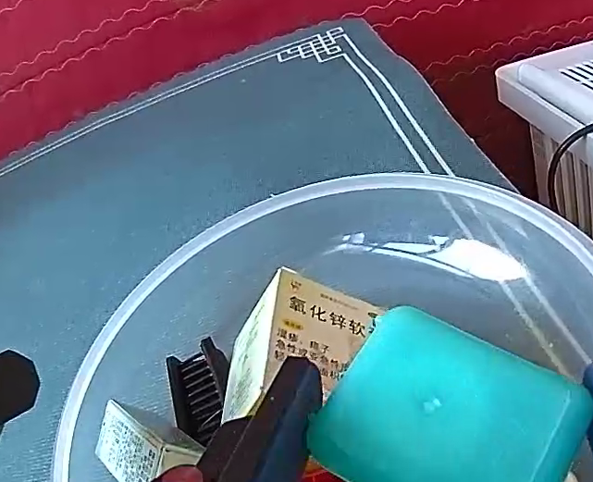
need distance pixel (191, 161) to pixel (512, 308)
(Unit: cm)

approximately 29.2 centimetres

need distance pixel (149, 326) to pixel (124, 221)
(Unit: cm)

approximately 15.9 centimetres

need distance pixel (256, 251) to pixel (525, 336)
(Unit: cm)

approximately 12.7 centimetres

Along the viewing direction, how far away is pixel (149, 326)? (Unit: cm)

approximately 25.7 centimetres

Check: pixel (512, 308) nearer than 10 centimetres to camera? (yes/no)

no

I need to know: is pixel (191, 161) nearer the camera than pixel (525, 336) is? (yes/no)

no

